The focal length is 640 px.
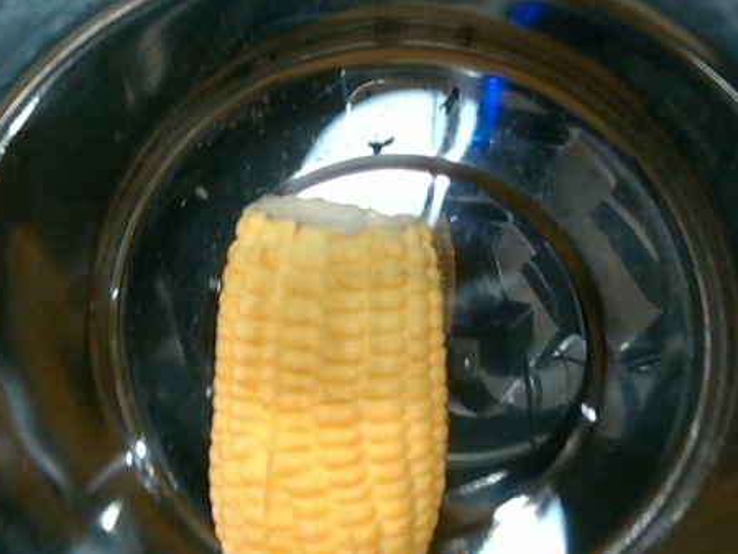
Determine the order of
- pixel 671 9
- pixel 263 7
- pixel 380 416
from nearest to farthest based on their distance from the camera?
1. pixel 380 416
2. pixel 671 9
3. pixel 263 7

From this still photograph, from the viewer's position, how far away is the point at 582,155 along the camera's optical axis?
20.1 centimetres

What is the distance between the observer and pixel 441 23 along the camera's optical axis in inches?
7.27

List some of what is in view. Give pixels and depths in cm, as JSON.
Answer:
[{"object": "corn", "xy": [324, 446], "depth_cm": 10.8}]

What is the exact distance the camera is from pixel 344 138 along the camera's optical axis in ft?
0.692

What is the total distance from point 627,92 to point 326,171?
9.4 centimetres

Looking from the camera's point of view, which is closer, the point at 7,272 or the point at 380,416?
the point at 380,416

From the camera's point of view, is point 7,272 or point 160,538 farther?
point 160,538

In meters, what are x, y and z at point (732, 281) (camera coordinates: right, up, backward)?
(0.110, -0.002, -0.190)

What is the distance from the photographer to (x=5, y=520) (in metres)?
0.177

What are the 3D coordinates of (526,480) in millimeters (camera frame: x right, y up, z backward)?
(55, -72, -218)

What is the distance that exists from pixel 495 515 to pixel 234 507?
0.429ft

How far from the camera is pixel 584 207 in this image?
8.12 inches

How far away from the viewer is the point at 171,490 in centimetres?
21.1

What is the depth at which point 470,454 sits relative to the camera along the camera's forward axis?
0.221m

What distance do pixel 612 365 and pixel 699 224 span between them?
54mm

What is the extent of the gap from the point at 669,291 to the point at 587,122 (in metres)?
0.060

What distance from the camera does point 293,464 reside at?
0.356 ft
